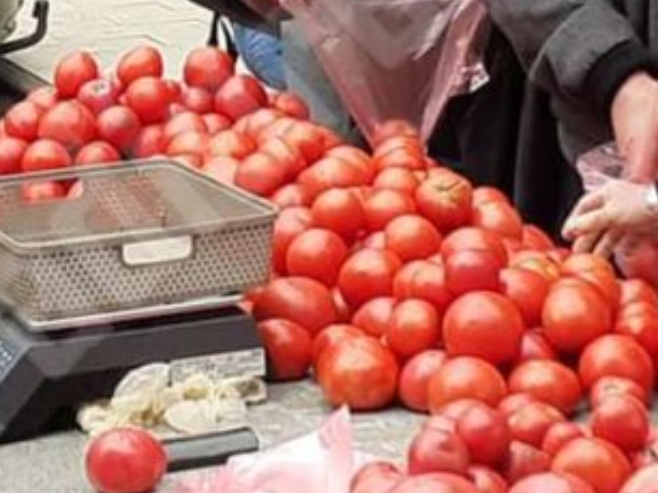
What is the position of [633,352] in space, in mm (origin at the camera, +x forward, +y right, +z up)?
(2840, 365, -127)

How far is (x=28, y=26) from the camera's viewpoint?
1102cm

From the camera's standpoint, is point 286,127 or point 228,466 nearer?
point 228,466

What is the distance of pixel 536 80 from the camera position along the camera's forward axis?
370 cm

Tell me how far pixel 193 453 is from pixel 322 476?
0.20 m

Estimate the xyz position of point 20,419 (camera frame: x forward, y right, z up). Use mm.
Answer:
(2781, -368, -206)

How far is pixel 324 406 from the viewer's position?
288 cm

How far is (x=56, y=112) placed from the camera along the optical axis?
3.86 meters

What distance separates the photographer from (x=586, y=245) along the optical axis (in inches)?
126

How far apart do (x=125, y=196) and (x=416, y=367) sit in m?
0.66

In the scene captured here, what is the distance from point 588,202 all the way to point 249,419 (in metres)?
0.64

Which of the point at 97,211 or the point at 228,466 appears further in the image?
the point at 97,211

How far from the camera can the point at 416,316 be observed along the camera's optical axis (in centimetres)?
290

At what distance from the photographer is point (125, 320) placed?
281 centimetres

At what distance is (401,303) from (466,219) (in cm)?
36

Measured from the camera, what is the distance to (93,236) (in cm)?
284

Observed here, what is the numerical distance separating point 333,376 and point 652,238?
54 centimetres

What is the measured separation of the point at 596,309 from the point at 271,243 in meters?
0.41

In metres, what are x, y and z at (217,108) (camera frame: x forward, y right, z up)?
(4.00, -0.19, 0.24)

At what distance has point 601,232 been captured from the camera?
10.4ft
